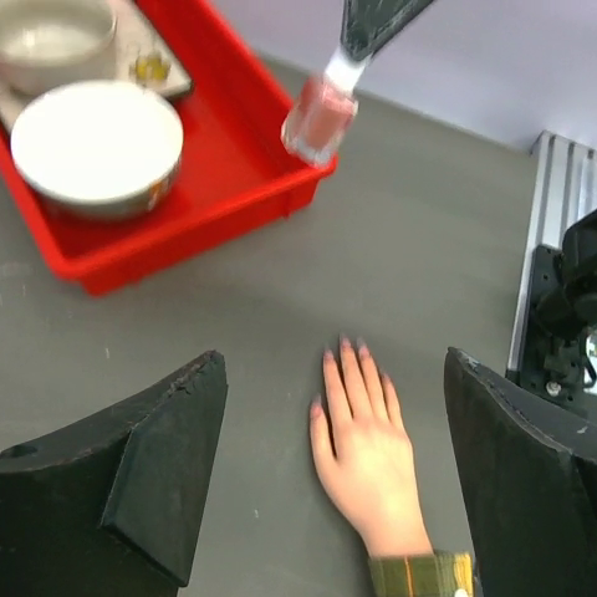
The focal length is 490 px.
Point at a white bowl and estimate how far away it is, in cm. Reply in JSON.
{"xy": [95, 143], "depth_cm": 48.4}
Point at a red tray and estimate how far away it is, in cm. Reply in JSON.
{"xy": [239, 180], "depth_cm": 56.7}
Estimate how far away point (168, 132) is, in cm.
49.0
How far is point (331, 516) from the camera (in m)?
0.41
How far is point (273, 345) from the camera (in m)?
0.48
